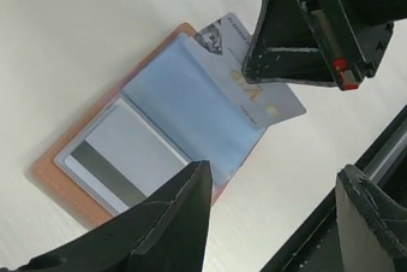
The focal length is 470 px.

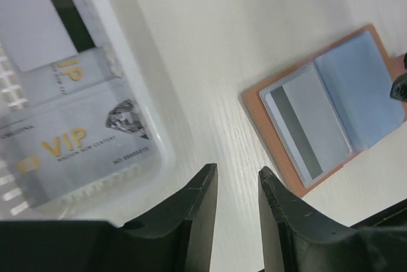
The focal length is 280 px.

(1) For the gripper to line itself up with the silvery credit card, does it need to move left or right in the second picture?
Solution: left
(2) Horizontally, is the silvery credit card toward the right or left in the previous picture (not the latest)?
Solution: right
